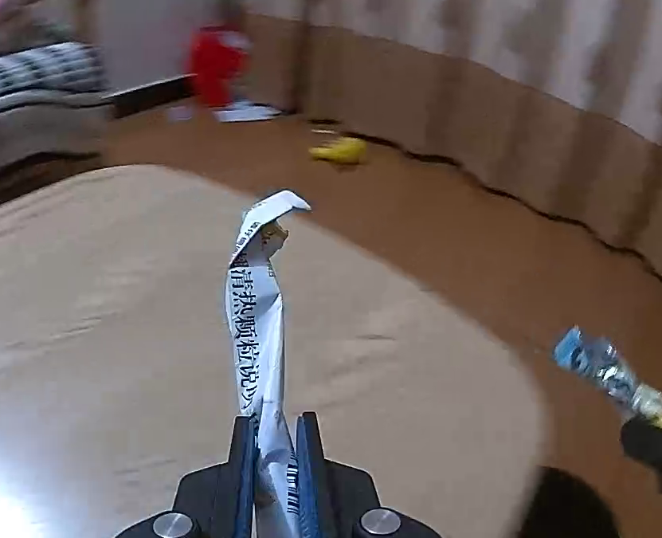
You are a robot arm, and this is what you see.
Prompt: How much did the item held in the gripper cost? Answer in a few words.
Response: The photo can't show that.

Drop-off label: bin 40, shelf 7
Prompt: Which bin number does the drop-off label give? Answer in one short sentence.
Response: The label gives bin 40.

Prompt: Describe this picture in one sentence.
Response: A gripper holds a crumpled white wrapper with dark printed characters above a pale, rounded tabletop, with a brown floor and curtains in the background.

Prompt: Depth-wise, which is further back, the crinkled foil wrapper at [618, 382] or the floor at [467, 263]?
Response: the floor

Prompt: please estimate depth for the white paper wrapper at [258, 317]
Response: roughly 13.4 cm

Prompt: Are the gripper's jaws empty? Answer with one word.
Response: No

